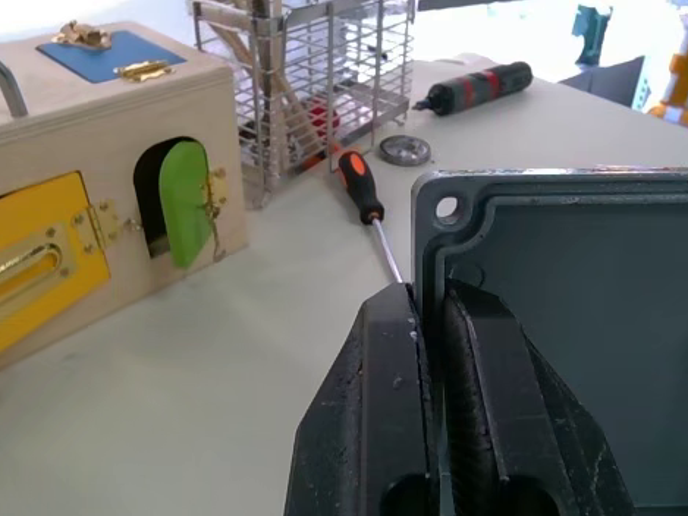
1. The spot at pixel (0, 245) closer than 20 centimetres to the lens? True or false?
False
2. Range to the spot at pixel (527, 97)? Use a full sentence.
The z-distance from the camera to the spot at pixel (527, 97) is 65.2 centimetres.
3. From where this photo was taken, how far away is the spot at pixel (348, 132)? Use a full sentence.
The spot at pixel (348, 132) has a depth from the camera of 50.8 centimetres.
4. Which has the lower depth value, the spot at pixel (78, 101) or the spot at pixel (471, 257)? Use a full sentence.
Of the spot at pixel (78, 101) and the spot at pixel (471, 257), nearest the camera position is the spot at pixel (471, 257).
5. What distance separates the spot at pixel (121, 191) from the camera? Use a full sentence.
The distance from the camera to the spot at pixel (121, 191) is 32.7 centimetres.
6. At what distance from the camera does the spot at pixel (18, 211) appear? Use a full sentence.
The spot at pixel (18, 211) has a depth from the camera of 28.4 centimetres.
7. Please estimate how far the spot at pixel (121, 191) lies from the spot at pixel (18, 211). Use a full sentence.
The distance of the spot at pixel (121, 191) from the spot at pixel (18, 211) is about 5.6 centimetres.
